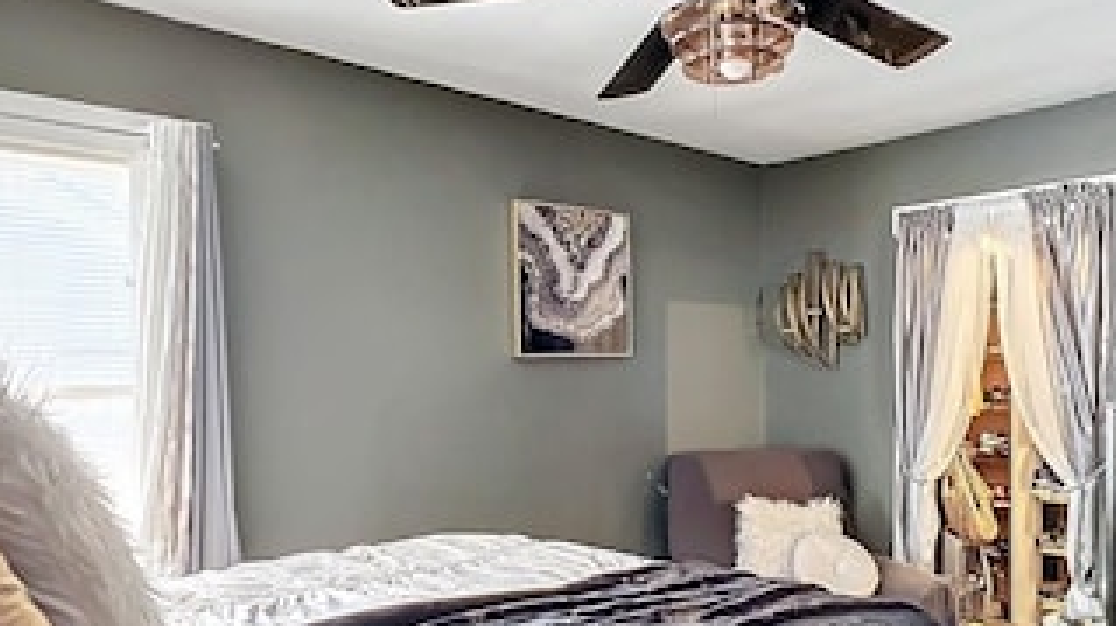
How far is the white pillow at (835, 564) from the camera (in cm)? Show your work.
Endpoints: (792, 551), (880, 576)
Actual size ≈ 38.1 cm
Apparent size = √((880 - 792)² + (576 - 551)²) = 91 px
Focal length ≈ 1020 px
Distance from the camera = focal length · actual size / apparent size = 1020 · 38.1 / 91 = 427.1 cm
